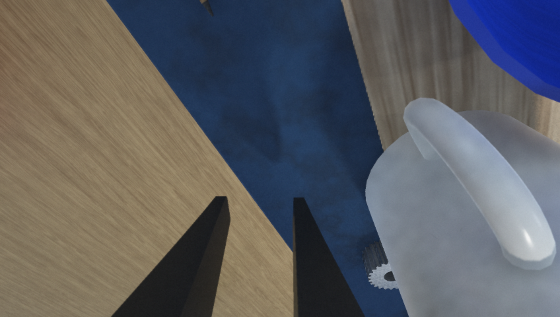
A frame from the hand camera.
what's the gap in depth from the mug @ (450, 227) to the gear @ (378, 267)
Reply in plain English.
Around 7.8 centimeters deeper.
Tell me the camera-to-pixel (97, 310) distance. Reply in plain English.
Pixel (97, 310) sits about 183.8 centimeters away.
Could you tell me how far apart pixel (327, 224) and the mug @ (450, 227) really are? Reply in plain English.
The distance is about 8.9 centimeters.
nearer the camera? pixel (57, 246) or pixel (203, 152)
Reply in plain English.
The closer one is pixel (203, 152).
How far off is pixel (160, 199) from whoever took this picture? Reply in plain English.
Somewhere near 122.2 centimeters.
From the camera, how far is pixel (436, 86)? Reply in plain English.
Around 11.3 centimeters.
